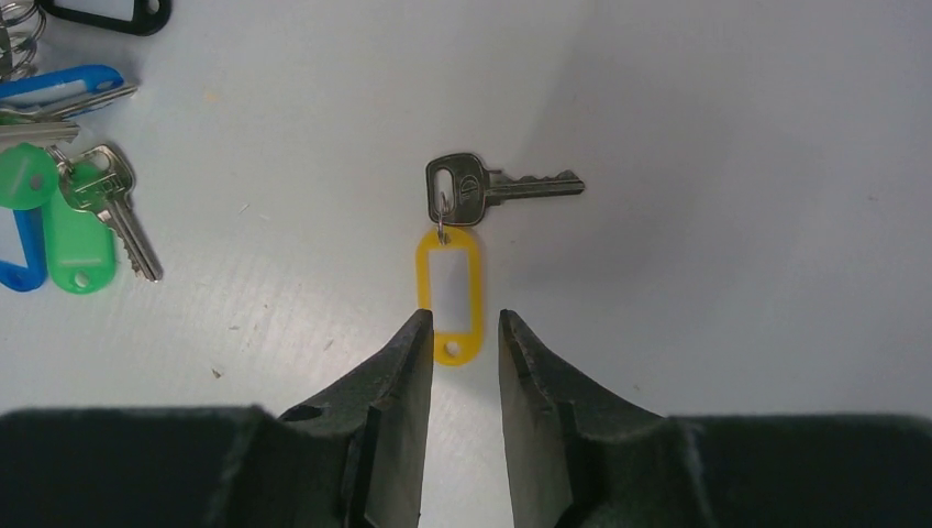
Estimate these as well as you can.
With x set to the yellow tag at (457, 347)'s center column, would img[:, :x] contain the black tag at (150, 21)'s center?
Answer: yes
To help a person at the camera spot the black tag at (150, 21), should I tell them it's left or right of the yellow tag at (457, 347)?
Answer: left
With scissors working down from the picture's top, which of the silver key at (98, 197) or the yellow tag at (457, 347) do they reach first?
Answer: the silver key
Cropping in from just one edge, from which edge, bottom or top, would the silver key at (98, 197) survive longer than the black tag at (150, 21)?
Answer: top
